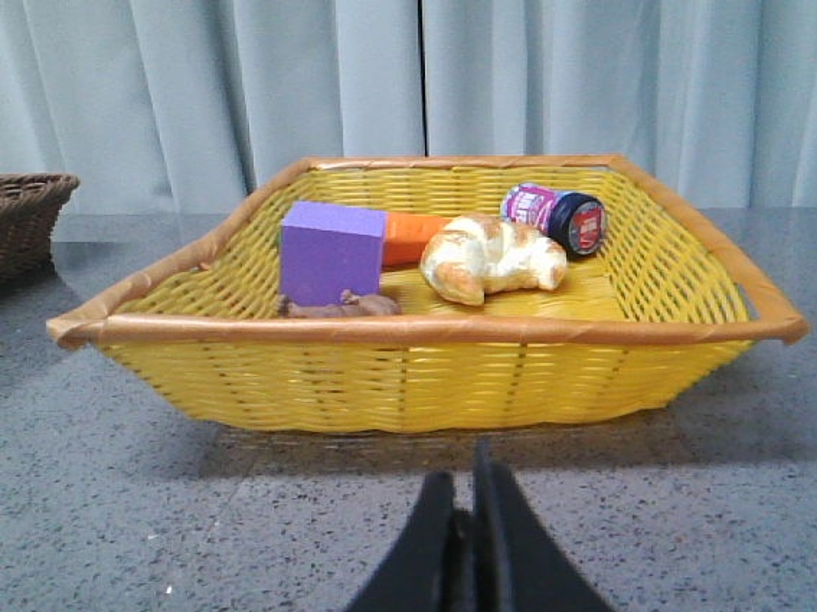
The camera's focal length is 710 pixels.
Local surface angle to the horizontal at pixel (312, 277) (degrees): 83 degrees
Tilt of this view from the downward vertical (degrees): 70 degrees
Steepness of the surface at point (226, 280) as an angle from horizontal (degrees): 52 degrees
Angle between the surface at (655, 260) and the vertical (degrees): 22 degrees
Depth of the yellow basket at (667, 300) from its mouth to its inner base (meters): 0.067 meters
